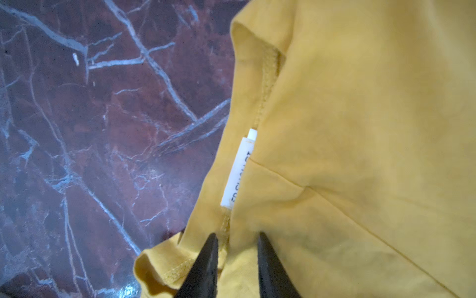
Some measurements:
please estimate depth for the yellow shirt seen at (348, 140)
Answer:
Roughly 76 mm
